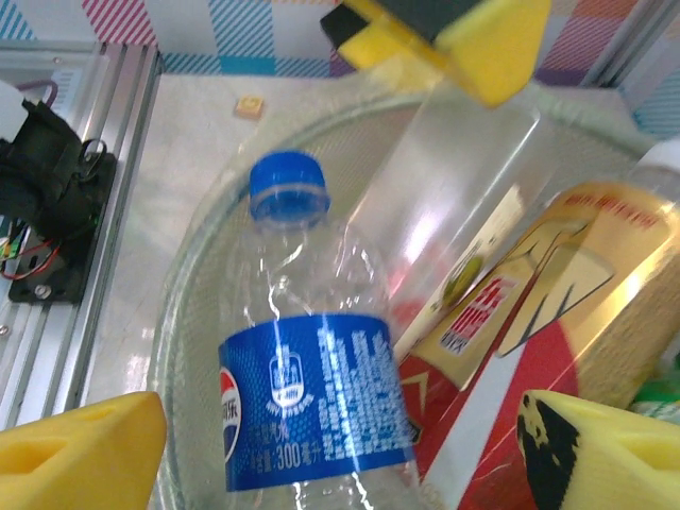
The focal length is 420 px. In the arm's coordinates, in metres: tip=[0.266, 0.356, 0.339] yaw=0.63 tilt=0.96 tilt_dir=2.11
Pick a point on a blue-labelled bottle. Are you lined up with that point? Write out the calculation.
Blue-labelled bottle: at (313, 393)
Spot straight below the gripper: (334, 422)
Offset right in the picture ≈ -0.006 m
Offset up in the picture ≈ 0.008 m
Picture right, in the arm's axes = (cos(yaw), sin(yaw)) = (cos(0.63), sin(0.63)) = (0.808, 0.589)
Picture up, in the arm's axes = (-sin(yaw), cos(yaw)) = (-0.589, 0.808)
Move = offset right * picture right + offset up * picture up = -0.006 * (0.808, 0.589) + 0.008 * (-0.589, 0.808) = (-0.010, 0.003) m
New position = tip + move = (0.266, 0.356) + (-0.010, 0.003) = (0.256, 0.359) m
Distance to move = sqrt((-0.010)^2 + 0.003^2) = 0.010 m
Lined up (within 0.02 m)? 0.010 < 0.02, so yes
